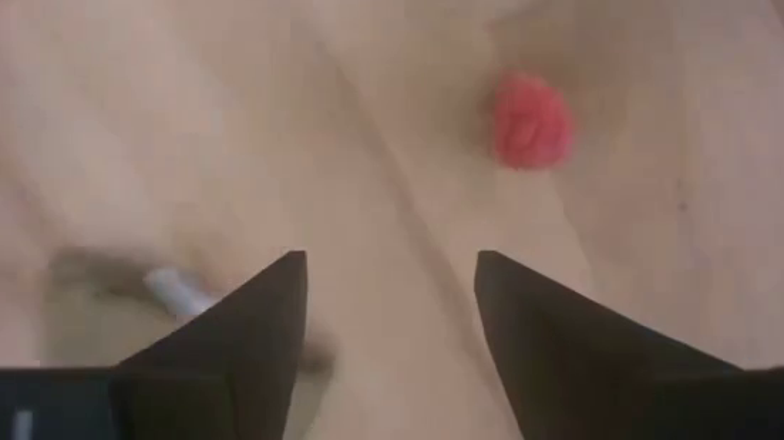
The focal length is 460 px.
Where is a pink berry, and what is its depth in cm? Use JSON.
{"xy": [531, 120], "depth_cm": 14.5}
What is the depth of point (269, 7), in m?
0.145
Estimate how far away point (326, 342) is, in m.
0.189
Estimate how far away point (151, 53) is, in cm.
15.6
